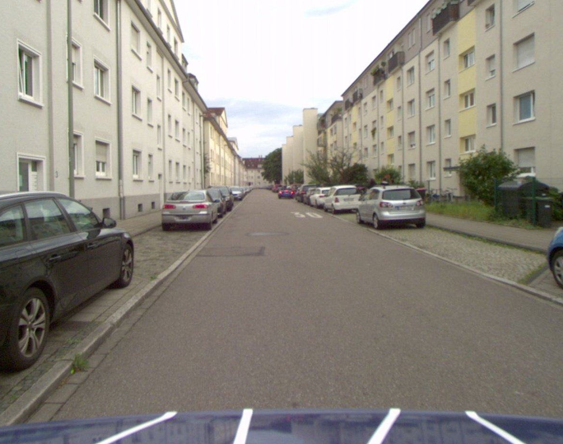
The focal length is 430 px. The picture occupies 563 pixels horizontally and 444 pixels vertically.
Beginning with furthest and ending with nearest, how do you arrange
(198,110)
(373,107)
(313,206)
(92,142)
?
1. (373,107)
2. (198,110)
3. (313,206)
4. (92,142)

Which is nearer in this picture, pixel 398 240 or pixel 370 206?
pixel 398 240

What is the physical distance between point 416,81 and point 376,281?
32.8 m

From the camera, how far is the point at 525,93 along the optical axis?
22.1 m

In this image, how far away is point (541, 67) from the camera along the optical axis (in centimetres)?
2079

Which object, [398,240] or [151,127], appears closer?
[398,240]

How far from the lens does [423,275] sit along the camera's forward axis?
8511mm

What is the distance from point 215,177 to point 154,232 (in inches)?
1769

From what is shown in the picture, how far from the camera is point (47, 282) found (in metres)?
3.87

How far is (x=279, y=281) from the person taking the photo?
25.2 ft

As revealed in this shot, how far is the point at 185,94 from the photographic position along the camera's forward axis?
36031 mm

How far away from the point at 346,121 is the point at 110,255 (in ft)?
208

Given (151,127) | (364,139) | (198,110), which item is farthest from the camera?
(364,139)

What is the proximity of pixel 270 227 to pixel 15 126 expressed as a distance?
9511 mm

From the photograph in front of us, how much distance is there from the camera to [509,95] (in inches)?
923

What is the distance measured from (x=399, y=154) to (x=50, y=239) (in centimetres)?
3997

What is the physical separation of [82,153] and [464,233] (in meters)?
12.9

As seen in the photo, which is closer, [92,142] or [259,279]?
[259,279]

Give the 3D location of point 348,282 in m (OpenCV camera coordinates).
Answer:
(1.10, 1.01, 7.57)

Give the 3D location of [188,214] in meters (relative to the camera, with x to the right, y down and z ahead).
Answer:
(-3.12, -0.25, 14.28)

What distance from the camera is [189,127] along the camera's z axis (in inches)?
1480

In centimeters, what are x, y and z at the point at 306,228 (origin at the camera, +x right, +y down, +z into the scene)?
(91, 22, 1687)

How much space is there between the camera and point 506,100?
23.8m
